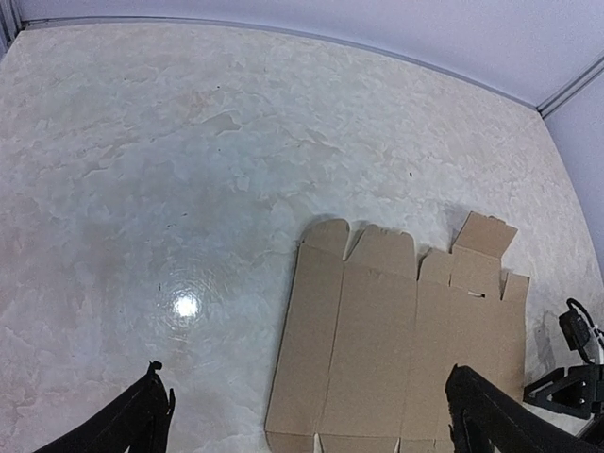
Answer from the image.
| the cardboard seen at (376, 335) distance to camera (inches) | 12.5 |
| the cardboard L/R of the fingertips | right |
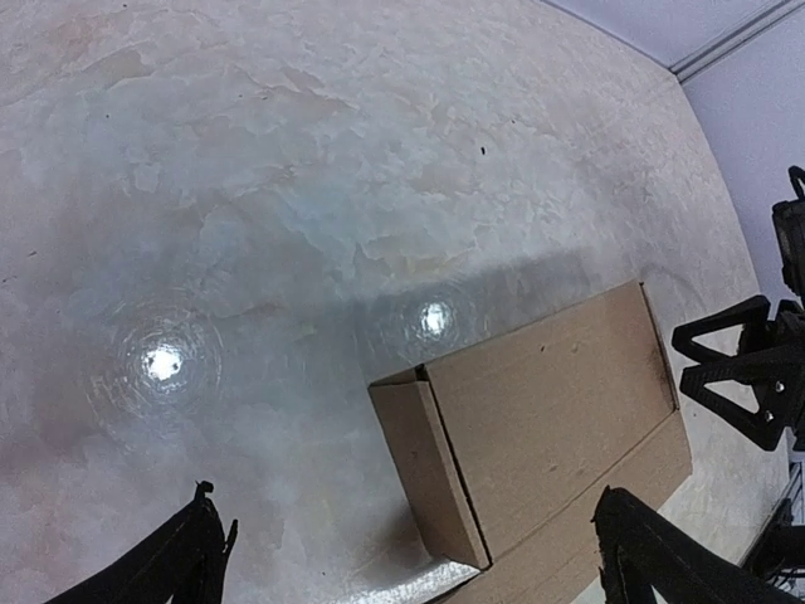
| the box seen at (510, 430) distance to camera (inches) | 7.3 |
| the box L/R of the fingertips | right |
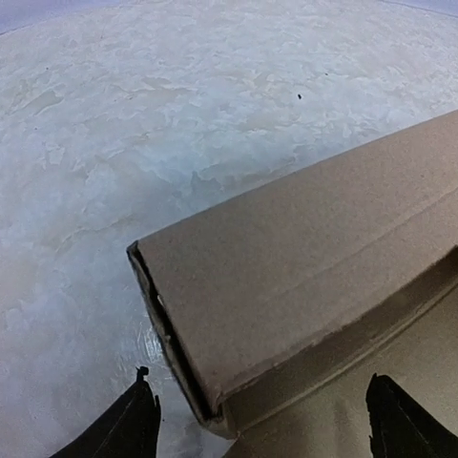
| the box seen at (272, 290) distance to camera (inches) | 3.3 |
